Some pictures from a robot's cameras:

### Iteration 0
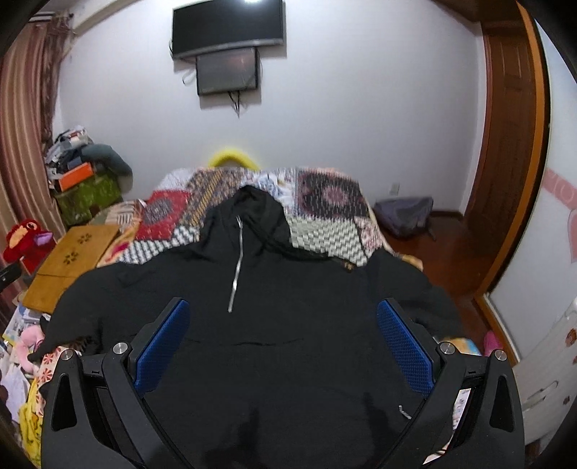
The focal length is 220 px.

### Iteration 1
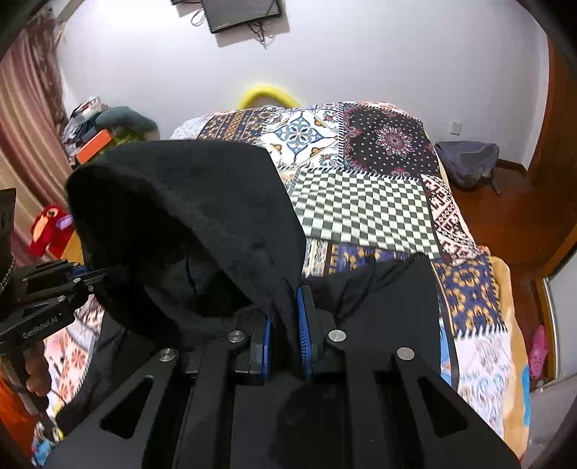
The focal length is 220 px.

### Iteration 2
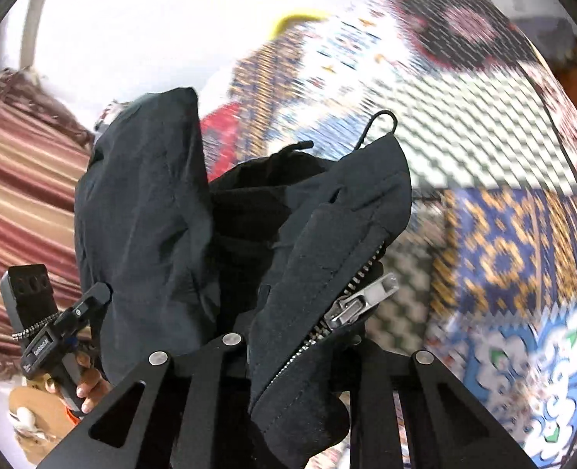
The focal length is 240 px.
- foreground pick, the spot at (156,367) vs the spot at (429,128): The spot at (156,367)
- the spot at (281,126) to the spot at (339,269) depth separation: 25 cm
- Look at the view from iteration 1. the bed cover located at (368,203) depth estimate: 36 cm
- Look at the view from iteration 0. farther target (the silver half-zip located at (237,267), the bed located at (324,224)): The bed
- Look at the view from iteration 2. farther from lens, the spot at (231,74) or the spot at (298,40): The spot at (231,74)
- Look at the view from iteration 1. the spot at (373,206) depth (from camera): 36 cm
